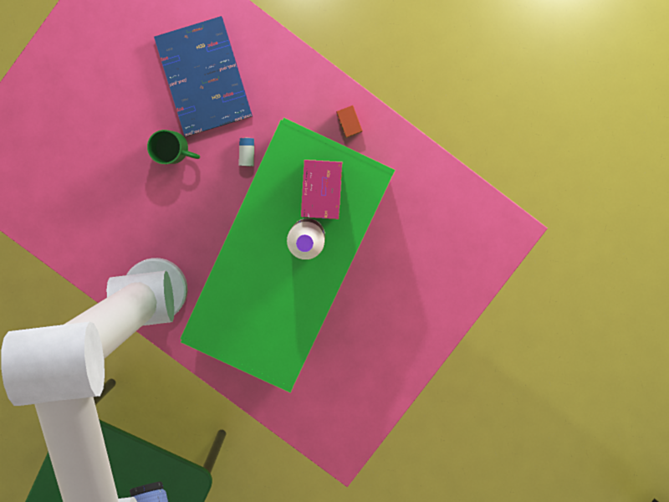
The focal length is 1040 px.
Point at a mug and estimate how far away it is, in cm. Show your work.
Location: (168, 147)
Edge pixels: (173, 131), (173, 163)
Size in the image = 163 - 131 = 32 px
Physical size ~ 7.0 cm
Distance from the camera = focal length * physical size / size in the image = 1040 * 7.0 / 32 = 227.5 cm
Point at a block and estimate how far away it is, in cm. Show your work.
Location: (349, 121)
Edge pixels: (344, 108), (354, 134)
Size in the image = sqrt((354 - 344)**2 + (134 - 108)**2) = 28 px
Physical size ~ 6.0 cm
Distance from the camera = focal length * physical size / size in the image = 1040 * 6.0 / 28 = 222.9 cm
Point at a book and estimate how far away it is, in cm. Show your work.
Location: (203, 76)
Edge pixels: (187, 26), (218, 126)
Size in the image = sqrt((218 - 187)**2 + (126 - 26)**2) = 105 px
Physical size ~ 22.8 cm
Distance from the camera = focal length * physical size / size in the image = 1040 * 22.8 / 105 = 225.8 cm
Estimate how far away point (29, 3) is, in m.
3.148
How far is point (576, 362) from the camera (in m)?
3.241
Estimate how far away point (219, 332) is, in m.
2.024
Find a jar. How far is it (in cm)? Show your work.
Location: (150, 493)
Edge pixels: (130, 491), (165, 491)
Size in the image = 165 - 130 = 35 px
Physical size ~ 6.7 cm
Distance from the camera = focal length * physical size / size in the image = 1040 * 6.7 / 35 = 199.1 cm
